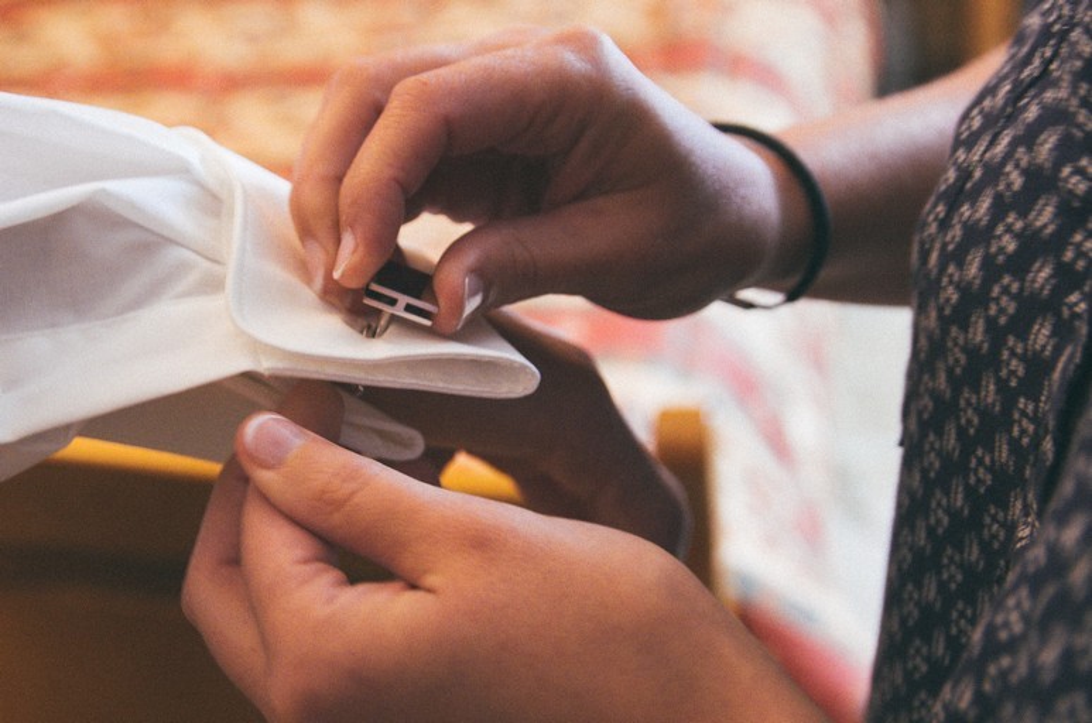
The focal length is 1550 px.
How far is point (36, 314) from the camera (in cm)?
38.8
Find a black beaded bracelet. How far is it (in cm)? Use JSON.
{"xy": [812, 205], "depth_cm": 52.0}
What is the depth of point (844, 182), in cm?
53.4
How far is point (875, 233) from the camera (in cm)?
54.4
